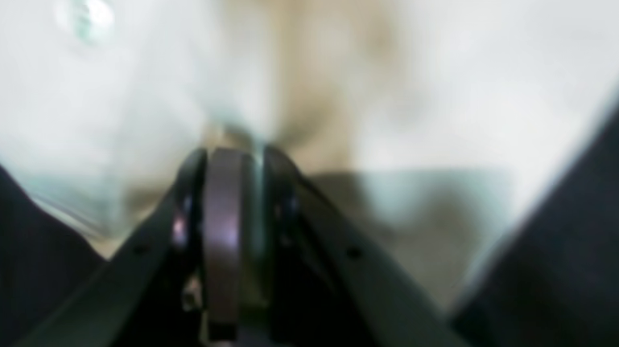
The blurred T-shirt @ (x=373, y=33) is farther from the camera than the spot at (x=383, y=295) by two inches.
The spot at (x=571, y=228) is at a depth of four inches.
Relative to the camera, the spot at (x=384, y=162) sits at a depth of five inches.
